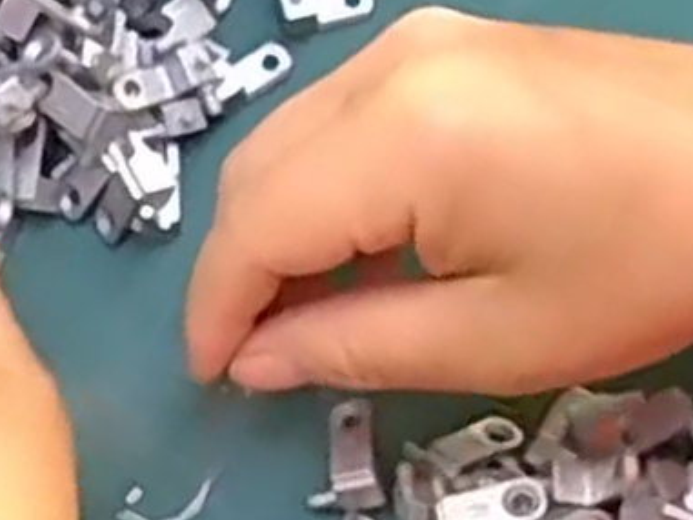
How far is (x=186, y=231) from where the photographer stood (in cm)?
32.6

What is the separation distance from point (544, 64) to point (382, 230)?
0.040 m

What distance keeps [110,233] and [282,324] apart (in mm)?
72

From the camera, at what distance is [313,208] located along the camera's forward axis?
0.797ft

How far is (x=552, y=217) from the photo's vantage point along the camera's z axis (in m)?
0.238

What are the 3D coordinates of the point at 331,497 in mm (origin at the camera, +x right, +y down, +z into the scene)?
(-3, 53, 306)

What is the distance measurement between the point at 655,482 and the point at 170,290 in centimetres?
11.7

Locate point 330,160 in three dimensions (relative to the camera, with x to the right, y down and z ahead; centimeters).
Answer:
(-0.3, -1.7, 24.0)

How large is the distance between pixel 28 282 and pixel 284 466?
0.076 metres

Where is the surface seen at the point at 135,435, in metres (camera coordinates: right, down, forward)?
(-0.048, 0.040, 0.311)

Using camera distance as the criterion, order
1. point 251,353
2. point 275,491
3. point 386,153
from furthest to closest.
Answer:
point 275,491 → point 251,353 → point 386,153

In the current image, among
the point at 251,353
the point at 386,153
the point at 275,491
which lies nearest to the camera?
the point at 386,153

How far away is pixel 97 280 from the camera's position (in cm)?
32.3

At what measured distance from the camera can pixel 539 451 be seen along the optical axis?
1.005ft

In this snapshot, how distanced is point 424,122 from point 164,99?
0.107 metres

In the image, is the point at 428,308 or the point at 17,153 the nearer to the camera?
the point at 428,308

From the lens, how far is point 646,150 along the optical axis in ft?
0.779

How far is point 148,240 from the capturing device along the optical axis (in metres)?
0.326

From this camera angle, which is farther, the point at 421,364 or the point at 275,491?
the point at 275,491

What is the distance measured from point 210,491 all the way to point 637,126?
12.9cm

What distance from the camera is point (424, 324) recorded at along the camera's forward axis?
256mm

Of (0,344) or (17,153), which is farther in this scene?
(17,153)

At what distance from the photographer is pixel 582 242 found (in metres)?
0.239
